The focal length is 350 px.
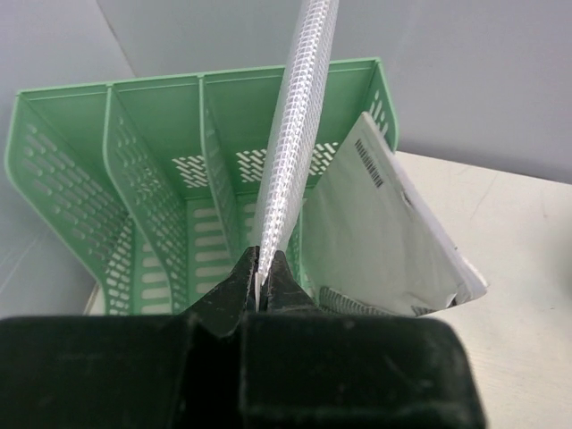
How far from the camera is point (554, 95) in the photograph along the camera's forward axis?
1.460ft

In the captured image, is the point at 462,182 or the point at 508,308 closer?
the point at 508,308

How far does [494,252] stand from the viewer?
0.531 m

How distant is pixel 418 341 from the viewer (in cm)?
3.3

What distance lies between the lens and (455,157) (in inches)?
23.83

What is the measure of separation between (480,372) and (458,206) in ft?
0.806

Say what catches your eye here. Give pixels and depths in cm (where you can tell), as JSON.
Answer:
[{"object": "flat white mesh sleeve", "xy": [299, 116]}, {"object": "barcode label", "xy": [368, 164], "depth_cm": 32.5}, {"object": "green perforated plastic file rack", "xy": [152, 179], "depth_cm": 40.2}]

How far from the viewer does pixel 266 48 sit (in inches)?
18.08

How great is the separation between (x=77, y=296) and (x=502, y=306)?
625 mm

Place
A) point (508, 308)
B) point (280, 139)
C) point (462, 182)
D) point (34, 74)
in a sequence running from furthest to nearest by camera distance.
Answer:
point (462, 182) → point (508, 308) → point (34, 74) → point (280, 139)

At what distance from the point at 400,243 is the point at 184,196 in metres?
0.344

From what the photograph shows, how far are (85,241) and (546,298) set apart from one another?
0.623 m

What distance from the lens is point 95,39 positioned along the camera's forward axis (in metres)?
0.442

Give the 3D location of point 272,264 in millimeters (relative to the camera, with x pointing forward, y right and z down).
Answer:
(122, -2, 16)

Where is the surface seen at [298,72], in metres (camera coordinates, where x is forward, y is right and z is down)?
(0.145, 0.008, -0.060)

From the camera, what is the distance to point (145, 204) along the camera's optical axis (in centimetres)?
36.7

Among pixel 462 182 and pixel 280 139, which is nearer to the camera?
pixel 280 139

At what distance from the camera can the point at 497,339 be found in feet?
1.592
